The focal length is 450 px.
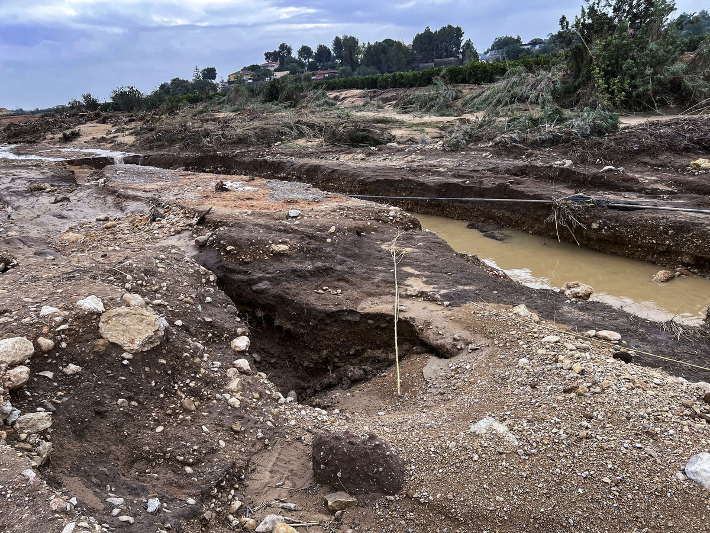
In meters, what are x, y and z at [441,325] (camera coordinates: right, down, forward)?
(0.71, 0.48, 3.71)

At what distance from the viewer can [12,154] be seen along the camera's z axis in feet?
50.5

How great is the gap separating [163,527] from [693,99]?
12.9 meters

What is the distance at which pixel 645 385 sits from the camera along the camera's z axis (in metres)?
2.68

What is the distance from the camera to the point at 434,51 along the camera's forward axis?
44.3 meters

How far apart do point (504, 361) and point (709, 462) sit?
1.22 meters

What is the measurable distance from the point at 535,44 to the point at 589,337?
57.2 metres

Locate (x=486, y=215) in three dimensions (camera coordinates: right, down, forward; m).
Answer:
(2.30, -0.90, 7.92)

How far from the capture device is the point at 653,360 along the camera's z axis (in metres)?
3.16

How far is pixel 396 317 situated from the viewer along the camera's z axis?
3.86m

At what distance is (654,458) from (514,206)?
5.74m

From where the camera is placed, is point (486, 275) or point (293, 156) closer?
point (486, 275)

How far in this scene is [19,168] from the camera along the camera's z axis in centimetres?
941

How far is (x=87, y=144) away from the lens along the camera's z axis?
1719 centimetres

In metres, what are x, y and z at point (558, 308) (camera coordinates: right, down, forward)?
(1.78, 0.37, 3.95)

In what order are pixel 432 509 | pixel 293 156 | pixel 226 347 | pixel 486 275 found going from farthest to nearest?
pixel 293 156
pixel 486 275
pixel 226 347
pixel 432 509

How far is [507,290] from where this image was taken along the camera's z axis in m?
4.29

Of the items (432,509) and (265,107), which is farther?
(265,107)

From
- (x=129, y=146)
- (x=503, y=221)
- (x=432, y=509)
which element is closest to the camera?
(x=432, y=509)

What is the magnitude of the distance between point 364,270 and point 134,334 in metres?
2.29

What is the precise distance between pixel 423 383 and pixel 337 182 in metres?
6.90

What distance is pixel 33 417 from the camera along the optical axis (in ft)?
7.09

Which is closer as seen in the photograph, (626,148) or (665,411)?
(665,411)
